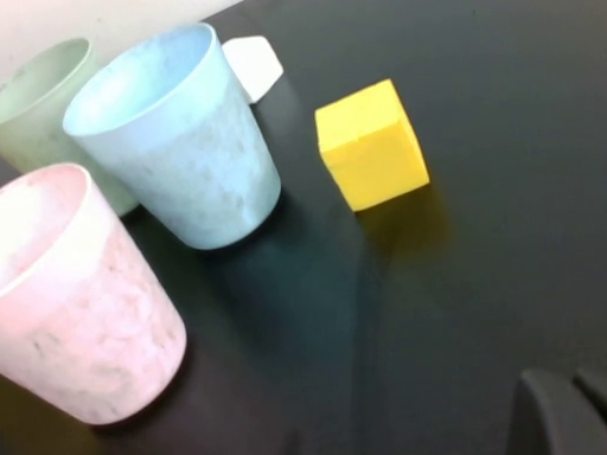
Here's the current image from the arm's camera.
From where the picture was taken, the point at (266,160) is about 33 cm away.
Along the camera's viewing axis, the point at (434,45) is 35 cm out.
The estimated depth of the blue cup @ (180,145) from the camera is 30 cm.
